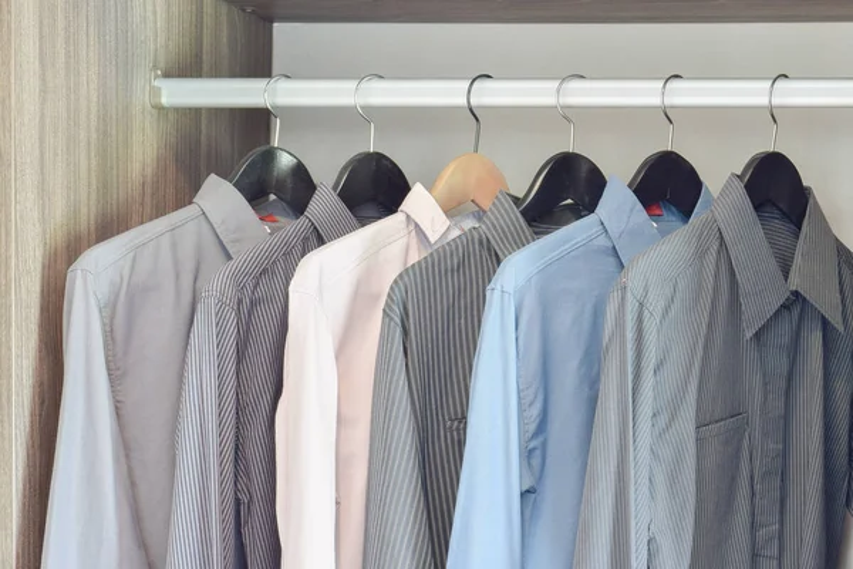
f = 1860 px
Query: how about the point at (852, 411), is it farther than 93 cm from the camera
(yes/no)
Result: Yes.
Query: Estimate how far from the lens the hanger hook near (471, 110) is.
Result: 189 cm.
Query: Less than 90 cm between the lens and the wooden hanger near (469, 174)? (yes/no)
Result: No.
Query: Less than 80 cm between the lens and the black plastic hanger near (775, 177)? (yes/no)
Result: No.
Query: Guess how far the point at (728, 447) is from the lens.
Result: 182 cm.
